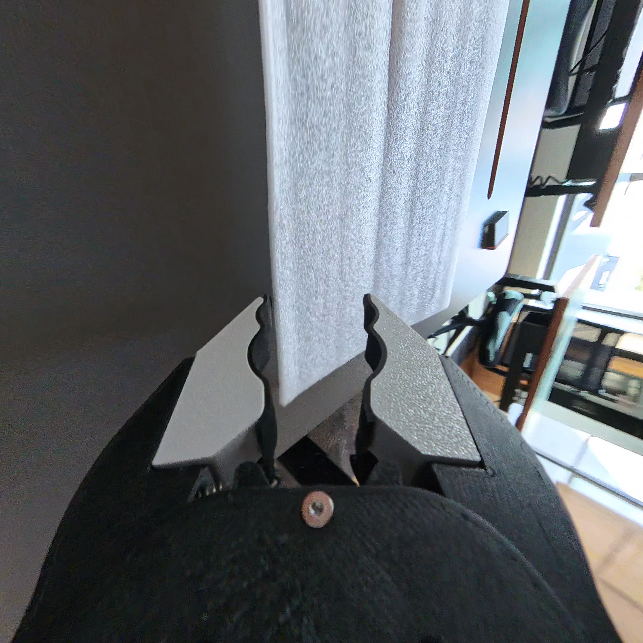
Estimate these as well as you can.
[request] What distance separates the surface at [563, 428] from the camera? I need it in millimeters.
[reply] 3395mm
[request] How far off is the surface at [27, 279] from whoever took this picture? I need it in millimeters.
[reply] 93mm
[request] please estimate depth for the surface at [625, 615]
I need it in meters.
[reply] 3.367m
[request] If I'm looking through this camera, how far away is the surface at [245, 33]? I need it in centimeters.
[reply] 11.6cm
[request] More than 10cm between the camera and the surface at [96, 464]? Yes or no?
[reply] no
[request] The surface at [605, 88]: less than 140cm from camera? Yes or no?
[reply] yes
